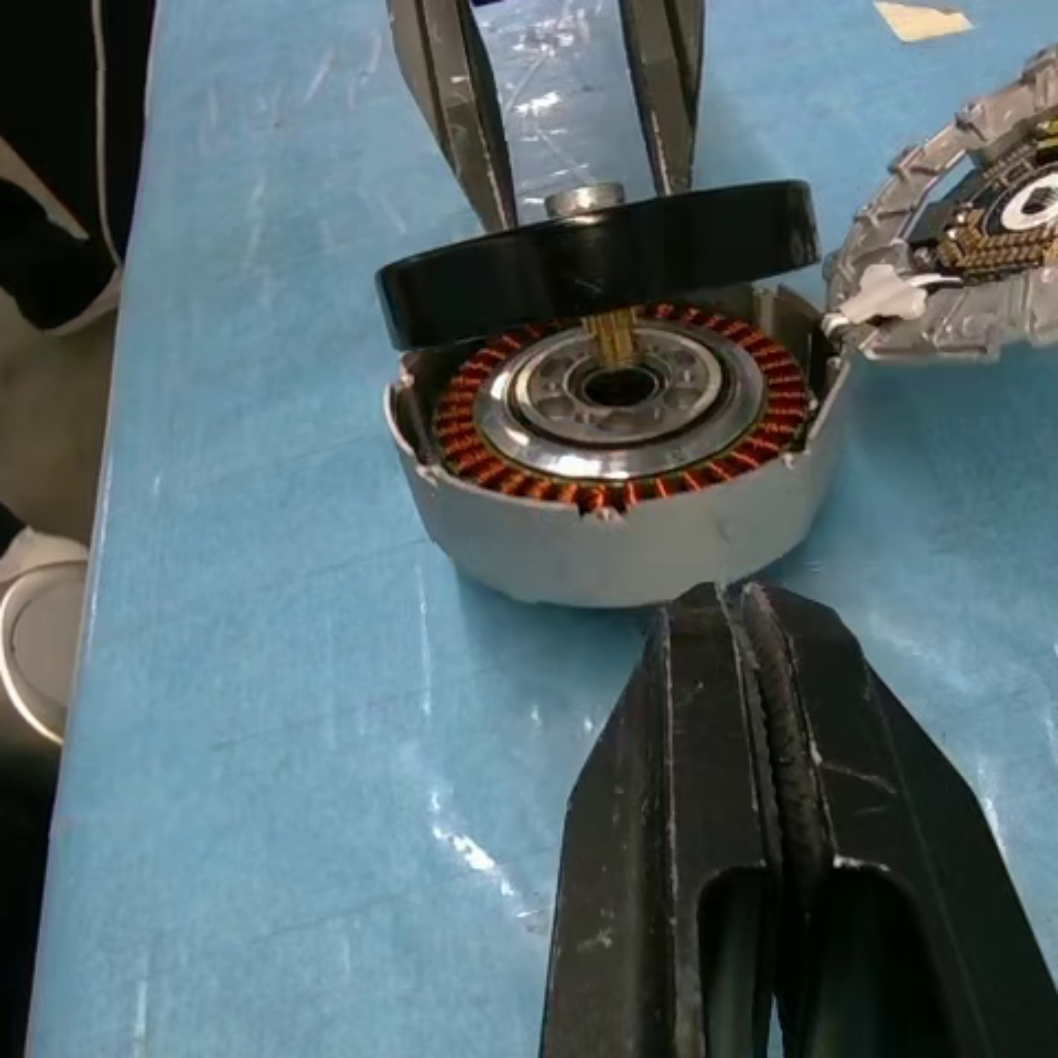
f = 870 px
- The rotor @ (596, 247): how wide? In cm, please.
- 1.3 cm.
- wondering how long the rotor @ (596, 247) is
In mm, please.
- 71 mm.
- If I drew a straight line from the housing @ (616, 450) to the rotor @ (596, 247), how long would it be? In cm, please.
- 4.2 cm.
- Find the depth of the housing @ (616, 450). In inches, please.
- 6.2 in.
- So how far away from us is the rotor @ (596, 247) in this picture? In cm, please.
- 12.4 cm.
